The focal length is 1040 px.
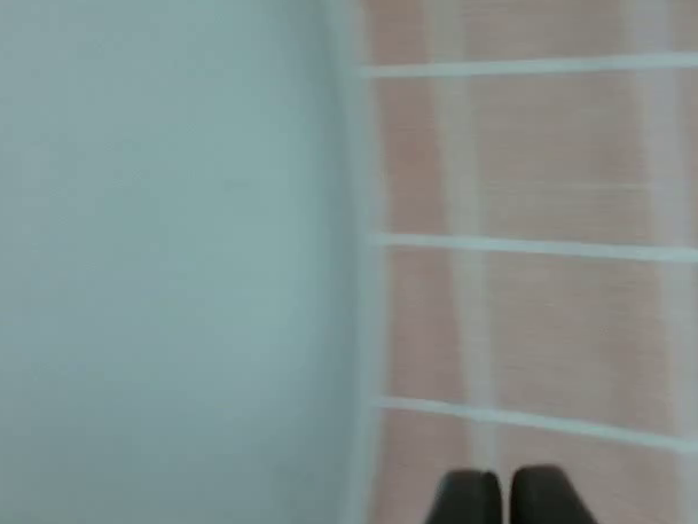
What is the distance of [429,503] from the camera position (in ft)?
0.842

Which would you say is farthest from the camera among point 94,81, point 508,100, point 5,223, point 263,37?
point 5,223

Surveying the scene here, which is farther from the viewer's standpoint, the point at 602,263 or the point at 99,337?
the point at 99,337

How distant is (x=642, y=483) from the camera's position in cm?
22.7

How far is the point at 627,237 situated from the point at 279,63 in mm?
96

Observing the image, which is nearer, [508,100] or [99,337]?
[508,100]

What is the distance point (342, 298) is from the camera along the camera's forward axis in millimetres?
256

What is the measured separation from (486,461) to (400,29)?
106 mm

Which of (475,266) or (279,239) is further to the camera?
(279,239)

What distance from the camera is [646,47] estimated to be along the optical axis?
220mm

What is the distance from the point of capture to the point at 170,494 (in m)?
0.297

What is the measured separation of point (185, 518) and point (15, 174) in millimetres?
111

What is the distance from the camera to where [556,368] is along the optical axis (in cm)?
23.6

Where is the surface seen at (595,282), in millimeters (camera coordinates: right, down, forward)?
(55, 5, 229)

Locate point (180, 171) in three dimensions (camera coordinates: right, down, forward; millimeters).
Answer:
(-44, -24, 282)

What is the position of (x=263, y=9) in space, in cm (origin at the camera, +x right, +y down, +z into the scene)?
(-2.1, -6.2, 26.0)

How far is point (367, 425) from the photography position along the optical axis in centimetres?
25.6

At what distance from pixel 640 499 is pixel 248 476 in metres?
0.106

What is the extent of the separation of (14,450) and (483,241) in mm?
170

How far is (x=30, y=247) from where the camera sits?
0.315 meters

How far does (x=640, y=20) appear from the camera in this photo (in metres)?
0.220

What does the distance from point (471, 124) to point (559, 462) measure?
82mm

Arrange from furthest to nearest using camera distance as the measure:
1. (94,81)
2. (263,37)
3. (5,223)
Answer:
1. (5,223)
2. (94,81)
3. (263,37)
